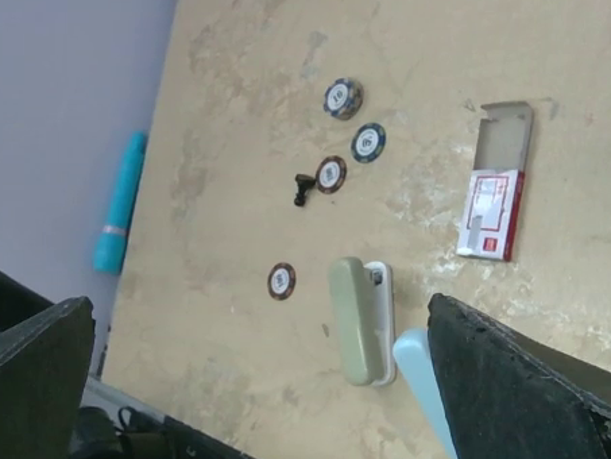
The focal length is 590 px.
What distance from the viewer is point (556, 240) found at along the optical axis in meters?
0.425

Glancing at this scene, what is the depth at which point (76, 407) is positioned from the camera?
0.432 feet

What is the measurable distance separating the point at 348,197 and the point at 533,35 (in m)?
0.209

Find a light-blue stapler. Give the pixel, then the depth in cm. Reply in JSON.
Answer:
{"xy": [417, 371], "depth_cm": 39.1}

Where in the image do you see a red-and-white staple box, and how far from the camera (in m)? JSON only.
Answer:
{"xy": [495, 195], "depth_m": 0.452}

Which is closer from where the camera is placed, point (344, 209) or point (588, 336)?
point (588, 336)

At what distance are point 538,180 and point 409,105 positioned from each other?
5.86 inches

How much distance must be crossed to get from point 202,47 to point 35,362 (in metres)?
0.800

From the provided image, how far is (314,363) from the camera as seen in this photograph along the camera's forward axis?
560mm

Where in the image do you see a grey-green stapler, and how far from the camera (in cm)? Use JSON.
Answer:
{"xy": [359, 317], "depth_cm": 47.9}

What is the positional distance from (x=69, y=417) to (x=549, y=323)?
364 millimetres

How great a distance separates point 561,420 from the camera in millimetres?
85

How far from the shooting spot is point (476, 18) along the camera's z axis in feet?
1.690

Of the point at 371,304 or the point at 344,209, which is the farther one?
the point at 344,209

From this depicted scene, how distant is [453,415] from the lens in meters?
0.130

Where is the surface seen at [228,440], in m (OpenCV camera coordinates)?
(-0.084, 0.227, 0.623)

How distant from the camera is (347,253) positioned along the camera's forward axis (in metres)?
0.562

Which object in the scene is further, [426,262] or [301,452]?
[301,452]

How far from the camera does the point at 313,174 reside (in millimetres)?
618

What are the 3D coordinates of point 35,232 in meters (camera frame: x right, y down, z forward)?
(-0.405, 0.005, 0.849)
